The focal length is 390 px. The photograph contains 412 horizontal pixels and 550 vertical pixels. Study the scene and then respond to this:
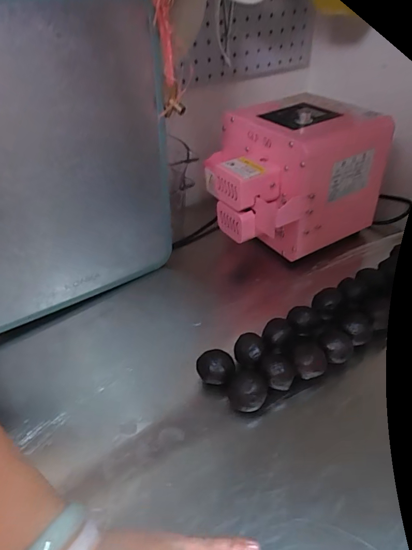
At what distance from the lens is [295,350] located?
0.430m

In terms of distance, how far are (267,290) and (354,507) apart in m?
0.316

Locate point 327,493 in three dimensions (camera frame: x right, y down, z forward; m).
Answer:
(0.107, 0.192, 0.345)

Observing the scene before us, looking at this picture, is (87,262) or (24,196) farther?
(87,262)

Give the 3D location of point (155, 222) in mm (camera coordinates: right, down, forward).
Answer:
(-74, -76, 576)

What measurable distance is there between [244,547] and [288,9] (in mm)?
714

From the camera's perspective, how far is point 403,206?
692 mm

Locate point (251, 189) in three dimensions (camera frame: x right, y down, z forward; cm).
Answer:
(6.0, -11.3, 51.6)

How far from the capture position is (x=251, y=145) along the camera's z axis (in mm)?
559

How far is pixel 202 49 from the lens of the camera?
0.621 meters

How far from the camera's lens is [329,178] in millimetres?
510

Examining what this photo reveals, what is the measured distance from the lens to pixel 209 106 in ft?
2.163

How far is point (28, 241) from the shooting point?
462 millimetres

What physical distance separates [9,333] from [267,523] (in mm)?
384

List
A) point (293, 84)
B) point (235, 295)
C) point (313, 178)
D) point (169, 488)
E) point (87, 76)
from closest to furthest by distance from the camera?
point (169, 488)
point (87, 76)
point (313, 178)
point (235, 295)
point (293, 84)

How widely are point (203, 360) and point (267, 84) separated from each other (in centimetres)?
53.1

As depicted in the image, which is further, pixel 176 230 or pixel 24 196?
pixel 176 230

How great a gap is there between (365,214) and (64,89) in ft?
1.478

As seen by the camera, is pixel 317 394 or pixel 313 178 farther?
pixel 313 178

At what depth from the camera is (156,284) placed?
603 millimetres

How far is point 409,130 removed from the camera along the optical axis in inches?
24.66

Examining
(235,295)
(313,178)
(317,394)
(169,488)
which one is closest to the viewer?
(169,488)
